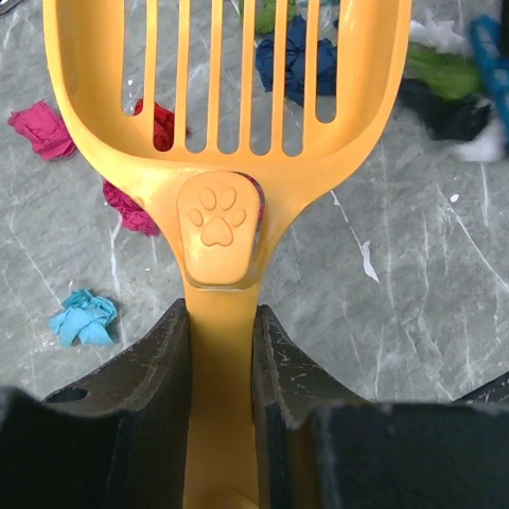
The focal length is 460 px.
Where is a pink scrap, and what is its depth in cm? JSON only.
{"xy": [36, 122], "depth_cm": 32.1}
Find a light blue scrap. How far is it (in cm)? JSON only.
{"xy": [89, 313], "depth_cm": 30.6}
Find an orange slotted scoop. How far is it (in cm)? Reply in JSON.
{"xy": [189, 186], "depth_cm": 11.4}
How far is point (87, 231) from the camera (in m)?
0.334
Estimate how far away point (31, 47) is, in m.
0.346
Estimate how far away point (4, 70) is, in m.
0.343
